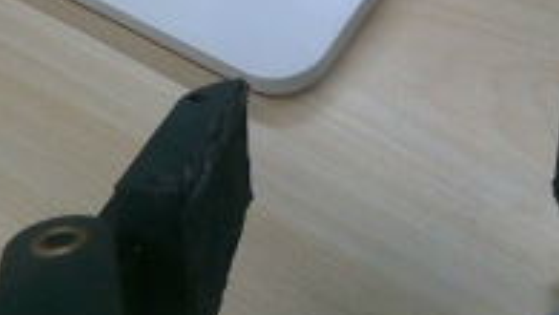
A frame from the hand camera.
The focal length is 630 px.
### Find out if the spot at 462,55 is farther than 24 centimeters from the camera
no

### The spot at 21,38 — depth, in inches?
around 7.7 inches

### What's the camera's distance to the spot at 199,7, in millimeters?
around 179 millimeters

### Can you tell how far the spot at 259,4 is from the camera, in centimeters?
around 17.6 centimeters

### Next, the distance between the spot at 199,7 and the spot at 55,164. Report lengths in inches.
around 2.3 inches

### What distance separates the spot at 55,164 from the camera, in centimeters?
around 17.5 centimeters

